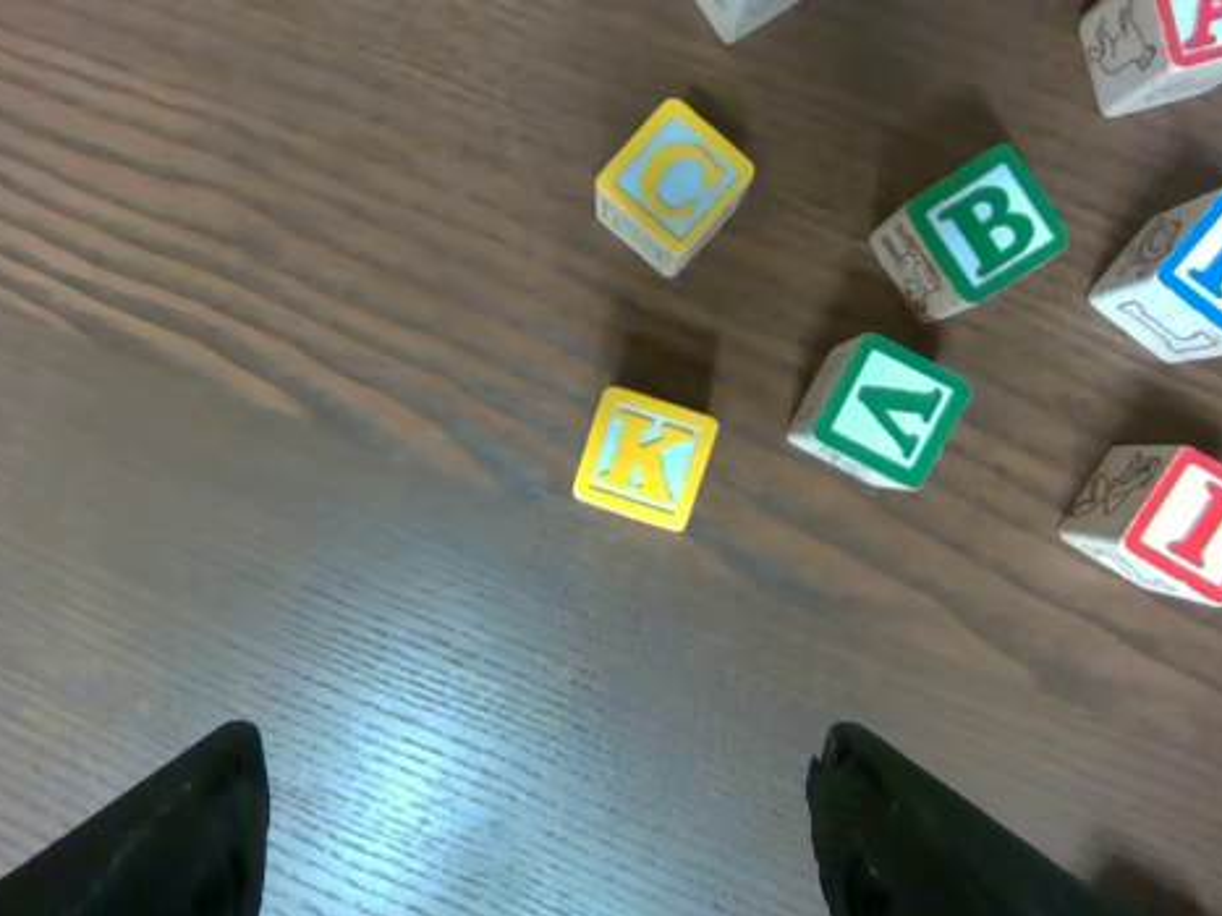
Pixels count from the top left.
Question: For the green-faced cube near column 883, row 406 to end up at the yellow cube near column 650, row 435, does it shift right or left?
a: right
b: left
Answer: b

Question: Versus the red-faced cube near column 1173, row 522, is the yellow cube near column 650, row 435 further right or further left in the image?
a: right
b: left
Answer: b

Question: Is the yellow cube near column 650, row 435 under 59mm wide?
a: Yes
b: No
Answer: a

